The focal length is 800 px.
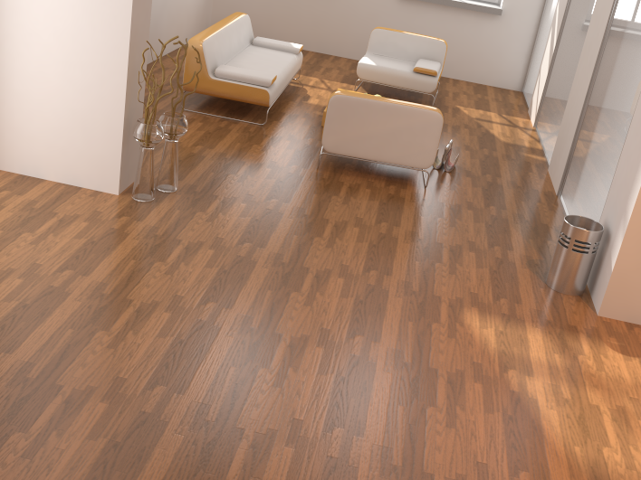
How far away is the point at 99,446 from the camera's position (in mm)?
3161

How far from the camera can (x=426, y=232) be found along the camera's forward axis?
18.5ft

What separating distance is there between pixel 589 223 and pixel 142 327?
2.88 meters

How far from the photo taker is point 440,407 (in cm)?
377

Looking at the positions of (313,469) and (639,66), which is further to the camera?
(639,66)

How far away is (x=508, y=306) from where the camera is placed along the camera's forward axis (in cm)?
480

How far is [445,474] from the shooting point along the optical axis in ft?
11.0

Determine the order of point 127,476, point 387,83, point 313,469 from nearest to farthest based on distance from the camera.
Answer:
point 127,476
point 313,469
point 387,83

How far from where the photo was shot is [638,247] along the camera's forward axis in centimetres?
469

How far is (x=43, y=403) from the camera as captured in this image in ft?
10.9

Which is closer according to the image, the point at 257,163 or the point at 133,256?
the point at 133,256

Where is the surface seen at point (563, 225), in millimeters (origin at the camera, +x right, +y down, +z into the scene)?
(1517, -92, 5017)

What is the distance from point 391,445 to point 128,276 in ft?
5.84

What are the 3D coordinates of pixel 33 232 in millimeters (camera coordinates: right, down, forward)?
(-1677, -43, 4682)

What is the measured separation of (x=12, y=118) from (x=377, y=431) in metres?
3.31

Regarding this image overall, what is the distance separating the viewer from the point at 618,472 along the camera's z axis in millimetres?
3546

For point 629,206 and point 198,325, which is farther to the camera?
point 629,206

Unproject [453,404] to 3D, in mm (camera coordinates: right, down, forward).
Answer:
(621, 770, 3803)

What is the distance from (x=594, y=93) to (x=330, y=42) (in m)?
5.05

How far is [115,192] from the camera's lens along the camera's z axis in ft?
17.6

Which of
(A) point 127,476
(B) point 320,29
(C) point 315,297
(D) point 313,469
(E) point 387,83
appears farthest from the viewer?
(B) point 320,29

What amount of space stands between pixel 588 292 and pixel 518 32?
5937mm

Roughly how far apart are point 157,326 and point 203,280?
0.56 m
